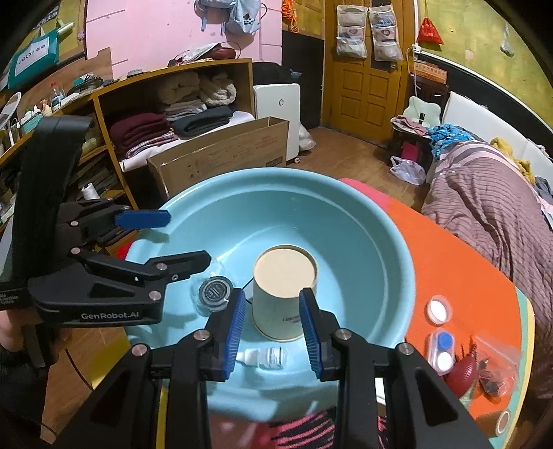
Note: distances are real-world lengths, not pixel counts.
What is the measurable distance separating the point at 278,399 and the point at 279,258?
112 millimetres

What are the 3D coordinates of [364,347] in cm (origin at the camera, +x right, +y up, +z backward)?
(3.4, -4.0, -6.6)

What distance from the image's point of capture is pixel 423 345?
0.186m

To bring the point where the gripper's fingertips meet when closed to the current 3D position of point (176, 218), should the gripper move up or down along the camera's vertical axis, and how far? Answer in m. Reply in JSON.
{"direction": "up", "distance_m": 0.060}

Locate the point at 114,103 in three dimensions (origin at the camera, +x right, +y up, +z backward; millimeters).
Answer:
(-815, 701, -692)

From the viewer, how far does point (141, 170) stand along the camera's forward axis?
0.845 metres

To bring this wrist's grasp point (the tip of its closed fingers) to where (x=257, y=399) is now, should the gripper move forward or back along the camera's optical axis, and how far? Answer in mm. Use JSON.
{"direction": "back", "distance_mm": 31}

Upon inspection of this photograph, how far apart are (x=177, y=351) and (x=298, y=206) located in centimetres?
24.0

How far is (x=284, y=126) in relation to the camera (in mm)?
1034

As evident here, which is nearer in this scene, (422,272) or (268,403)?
(268,403)

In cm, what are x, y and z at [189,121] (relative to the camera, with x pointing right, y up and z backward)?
(-39.7, 56.4, -84.8)

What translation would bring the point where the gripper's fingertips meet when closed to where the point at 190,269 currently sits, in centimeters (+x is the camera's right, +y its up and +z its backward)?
(-5.9, 1.4, -1.4)

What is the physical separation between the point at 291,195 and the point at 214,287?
15.2 cm

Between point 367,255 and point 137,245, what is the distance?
0.781 ft

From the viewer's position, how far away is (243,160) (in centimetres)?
98.9

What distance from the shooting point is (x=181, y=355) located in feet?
0.205

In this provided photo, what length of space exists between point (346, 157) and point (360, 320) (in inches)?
75.07

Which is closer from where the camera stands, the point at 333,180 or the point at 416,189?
the point at 333,180

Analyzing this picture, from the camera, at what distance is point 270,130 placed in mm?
981

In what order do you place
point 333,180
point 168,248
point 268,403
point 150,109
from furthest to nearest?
1. point 150,109
2. point 333,180
3. point 168,248
4. point 268,403

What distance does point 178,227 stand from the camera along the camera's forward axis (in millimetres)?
236

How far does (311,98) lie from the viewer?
6.850 feet

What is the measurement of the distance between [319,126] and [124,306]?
9.530 feet

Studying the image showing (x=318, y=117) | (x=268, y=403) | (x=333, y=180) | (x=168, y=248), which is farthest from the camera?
(x=318, y=117)

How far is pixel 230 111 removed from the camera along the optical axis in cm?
98.1

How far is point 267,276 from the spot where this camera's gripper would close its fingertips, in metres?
0.040

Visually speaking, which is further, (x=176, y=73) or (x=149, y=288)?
(x=176, y=73)
